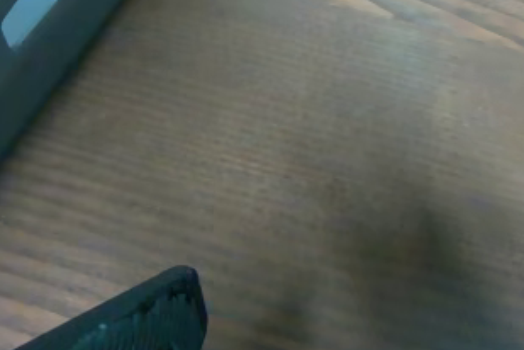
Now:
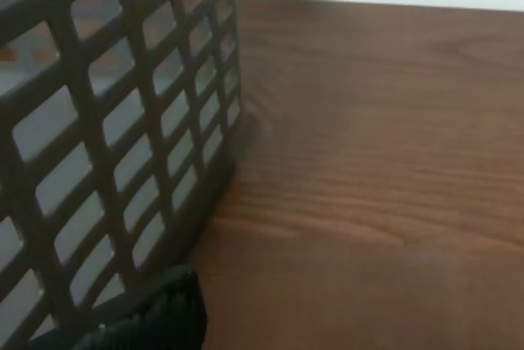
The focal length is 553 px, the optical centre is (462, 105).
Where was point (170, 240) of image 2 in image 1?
out of view
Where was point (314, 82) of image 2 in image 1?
out of view
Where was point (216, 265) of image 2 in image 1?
[174, 1]
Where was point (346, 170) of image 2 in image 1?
out of view
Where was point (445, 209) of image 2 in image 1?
out of view
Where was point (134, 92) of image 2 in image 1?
out of view
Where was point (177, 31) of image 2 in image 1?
out of view
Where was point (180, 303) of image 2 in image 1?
on the gripper
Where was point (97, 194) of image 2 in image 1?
out of view
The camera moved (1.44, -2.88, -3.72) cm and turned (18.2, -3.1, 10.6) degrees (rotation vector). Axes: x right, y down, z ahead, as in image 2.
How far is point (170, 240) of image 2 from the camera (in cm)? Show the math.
Same point in image 1: out of view, so can't triangulate
Depth: about 27.6 cm
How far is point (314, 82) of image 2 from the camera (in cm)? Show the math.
Same point in image 1: out of view, so can't triangulate
Depth: about 46.2 cm
